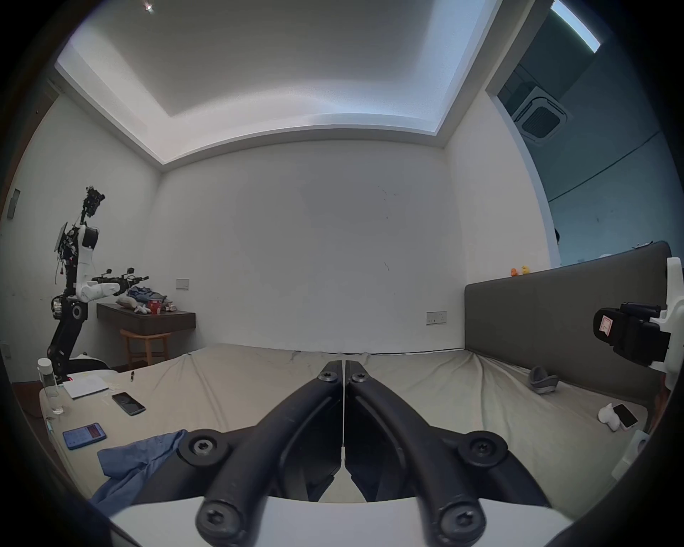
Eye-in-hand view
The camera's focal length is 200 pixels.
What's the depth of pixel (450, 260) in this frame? About 1.46 m.
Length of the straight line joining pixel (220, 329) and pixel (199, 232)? About 0.91 m.
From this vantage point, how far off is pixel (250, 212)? About 1.56 m.
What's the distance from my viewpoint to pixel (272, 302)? About 1.46 m.
